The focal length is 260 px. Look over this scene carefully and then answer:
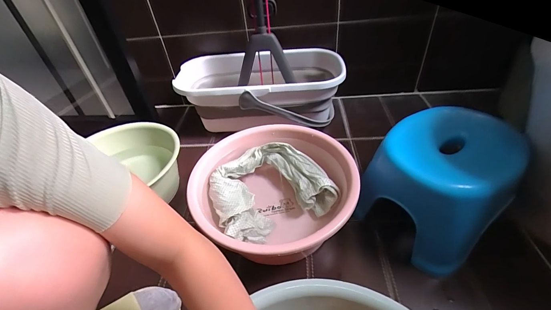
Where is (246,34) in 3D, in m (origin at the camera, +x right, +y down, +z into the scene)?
(-0.103, -0.428, 0.940)

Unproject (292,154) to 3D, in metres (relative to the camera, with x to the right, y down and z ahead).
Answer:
(0.042, -0.001, 0.636)

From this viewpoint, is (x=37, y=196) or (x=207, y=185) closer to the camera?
(x=37, y=196)

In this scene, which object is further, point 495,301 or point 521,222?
point 521,222

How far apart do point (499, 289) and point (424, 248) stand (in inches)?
6.20

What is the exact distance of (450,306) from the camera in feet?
1.73

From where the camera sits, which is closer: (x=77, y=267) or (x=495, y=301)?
(x=77, y=267)

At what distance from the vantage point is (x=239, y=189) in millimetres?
563

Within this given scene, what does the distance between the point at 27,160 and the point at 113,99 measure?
79.7 centimetres

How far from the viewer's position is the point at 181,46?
3.283 feet

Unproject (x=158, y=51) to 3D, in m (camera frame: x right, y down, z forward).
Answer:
(-0.430, -0.382, 0.974)

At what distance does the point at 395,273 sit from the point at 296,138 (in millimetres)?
374

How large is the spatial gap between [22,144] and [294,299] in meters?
0.42

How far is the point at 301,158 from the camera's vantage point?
2.058ft

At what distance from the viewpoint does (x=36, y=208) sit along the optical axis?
0.19m

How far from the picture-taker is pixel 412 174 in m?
0.47

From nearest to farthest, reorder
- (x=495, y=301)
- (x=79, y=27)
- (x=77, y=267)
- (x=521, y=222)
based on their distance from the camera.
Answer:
1. (x=77, y=267)
2. (x=495, y=301)
3. (x=521, y=222)
4. (x=79, y=27)

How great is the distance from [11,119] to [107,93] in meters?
0.80

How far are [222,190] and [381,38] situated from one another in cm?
71.6

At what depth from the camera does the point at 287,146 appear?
0.64m

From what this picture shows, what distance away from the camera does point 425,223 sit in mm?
477

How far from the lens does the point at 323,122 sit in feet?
2.71

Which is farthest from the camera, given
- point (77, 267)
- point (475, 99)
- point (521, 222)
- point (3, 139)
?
point (475, 99)
